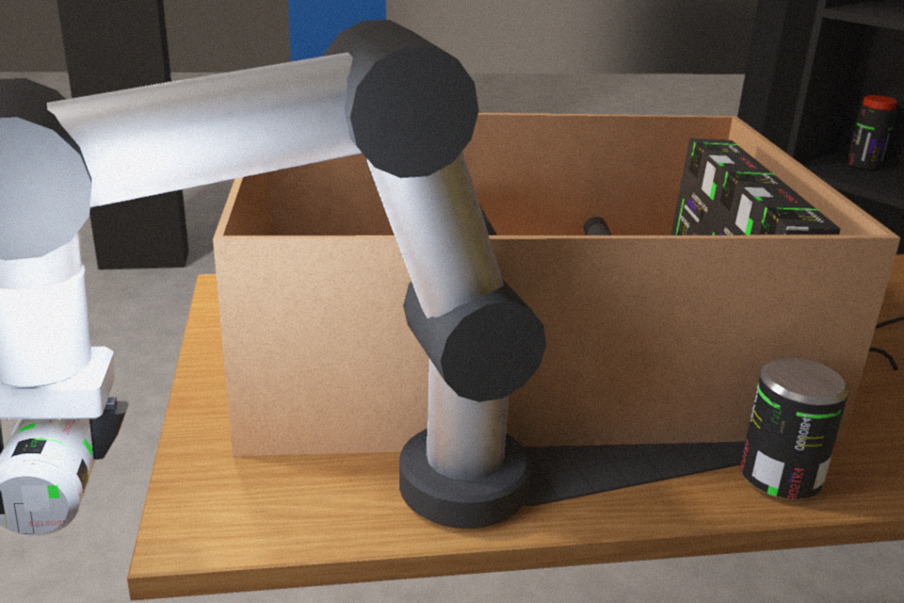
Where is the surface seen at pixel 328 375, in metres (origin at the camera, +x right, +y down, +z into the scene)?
(-0.112, 0.067, 0.821)

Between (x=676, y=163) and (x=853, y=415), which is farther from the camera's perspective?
(x=676, y=163)

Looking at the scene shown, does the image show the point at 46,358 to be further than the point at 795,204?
No

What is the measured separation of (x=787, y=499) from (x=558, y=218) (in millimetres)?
506

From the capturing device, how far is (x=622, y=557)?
2.553 ft

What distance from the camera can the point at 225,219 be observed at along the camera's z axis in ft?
2.599

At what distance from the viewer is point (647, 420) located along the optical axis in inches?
34.51

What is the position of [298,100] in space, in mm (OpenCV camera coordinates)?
(-99, -129, 583)

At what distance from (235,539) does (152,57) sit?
6.912 ft

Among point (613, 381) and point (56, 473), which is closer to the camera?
point (56, 473)

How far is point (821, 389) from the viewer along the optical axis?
0.781 metres

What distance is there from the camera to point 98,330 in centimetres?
247.4

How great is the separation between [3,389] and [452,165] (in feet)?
1.110

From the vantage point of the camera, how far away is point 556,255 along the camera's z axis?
0.788m

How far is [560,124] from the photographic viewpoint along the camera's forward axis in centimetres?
114.3

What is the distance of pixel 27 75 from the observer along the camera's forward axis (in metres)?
4.940

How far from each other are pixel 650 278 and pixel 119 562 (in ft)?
4.257
